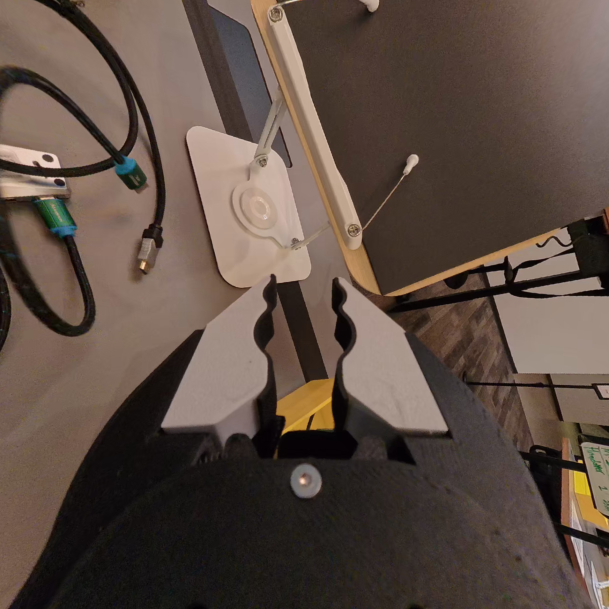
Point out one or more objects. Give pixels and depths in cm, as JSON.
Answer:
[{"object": "silver metal HDMI switch box", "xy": [30, 180], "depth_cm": 21.4}, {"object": "grey desk", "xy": [108, 346], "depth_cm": 24.4}, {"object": "grey plug", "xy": [149, 250], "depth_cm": 26.9}]

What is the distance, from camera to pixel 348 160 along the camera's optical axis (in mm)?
243

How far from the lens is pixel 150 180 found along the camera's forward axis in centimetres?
29.8

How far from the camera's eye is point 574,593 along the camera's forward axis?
40mm

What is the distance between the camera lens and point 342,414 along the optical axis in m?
0.07

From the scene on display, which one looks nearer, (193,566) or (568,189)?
(193,566)

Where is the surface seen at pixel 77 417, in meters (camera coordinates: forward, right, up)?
(0.221, -0.194, -0.097)

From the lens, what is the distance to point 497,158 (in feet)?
0.81

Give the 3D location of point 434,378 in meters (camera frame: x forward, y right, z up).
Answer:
(0.076, 0.038, -0.022)

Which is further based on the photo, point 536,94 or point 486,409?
point 536,94

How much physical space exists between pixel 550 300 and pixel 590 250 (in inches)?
123.13

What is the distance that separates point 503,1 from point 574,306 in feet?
14.40

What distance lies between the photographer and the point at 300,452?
30.3 centimetres

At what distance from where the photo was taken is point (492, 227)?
0.25 m

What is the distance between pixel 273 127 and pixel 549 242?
393.2 centimetres

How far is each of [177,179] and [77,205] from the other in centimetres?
11.1

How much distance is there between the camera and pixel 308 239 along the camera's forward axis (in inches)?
13.81

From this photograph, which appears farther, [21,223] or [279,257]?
[279,257]
